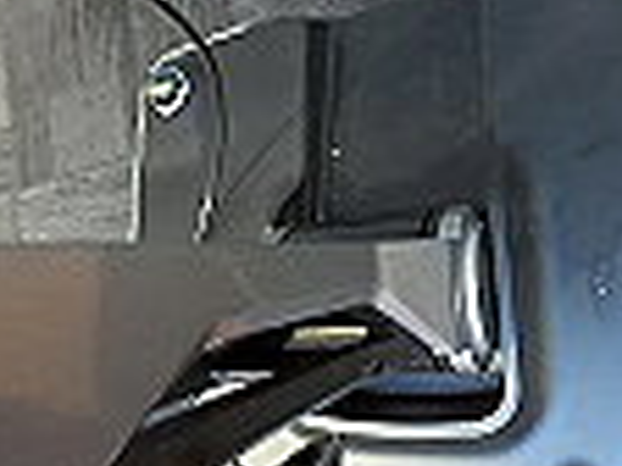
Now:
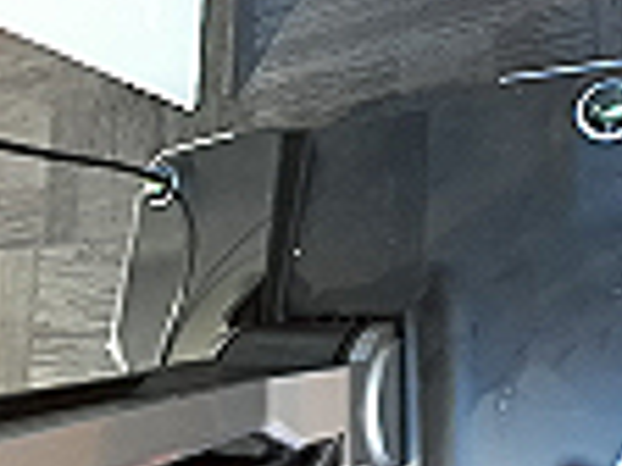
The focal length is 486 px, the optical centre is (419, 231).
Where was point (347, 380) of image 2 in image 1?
[446, 254]
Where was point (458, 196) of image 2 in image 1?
[527, 66]
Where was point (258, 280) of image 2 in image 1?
[296, 180]
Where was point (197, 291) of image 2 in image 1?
[225, 199]
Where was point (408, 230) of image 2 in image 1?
[464, 114]
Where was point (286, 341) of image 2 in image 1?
[354, 229]
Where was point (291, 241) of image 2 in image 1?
[326, 140]
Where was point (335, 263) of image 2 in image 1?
[382, 158]
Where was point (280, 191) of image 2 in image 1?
[310, 83]
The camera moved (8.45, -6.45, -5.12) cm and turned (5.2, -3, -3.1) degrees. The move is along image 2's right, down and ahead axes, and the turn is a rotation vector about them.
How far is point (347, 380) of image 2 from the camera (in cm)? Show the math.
In image 1: (446, 254)
Lens distortion: small
Without the rotation = (446, 254) rotated by (-5.2, 3, 3.1) degrees = (469, 301)
Disparity in x = 469 - 347 = 122 px
Pixels from centre = 469 - 419 = 50 px
Depth = (focal length × move right - pixels from centre × move ahead) / disparity = (486 × 8.45 - 50 × (-5.12)) / 122 = (4106.7 - (-256)) / 122 = 4362.7 / 122 = 35.8 cm
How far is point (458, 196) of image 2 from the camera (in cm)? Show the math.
In image 1: (527, 66)
Lens distortion: small
Without the rotation = (527, 66) rotated by (-5.2, 3, 3.1) degrees = (558, 119)
Disparity in x = 558 - 458 = 100 px
Pixels from centre = 558 - 419 = 139 px
Depth = (focal length × move right - pixels from centre × move ahead) / disparity = (486 × 8.45 - 139 × (-5.12)) / 100 = (4106.7 - (-711.68)) / 100 = 4818.38 / 100 = 48.2 cm
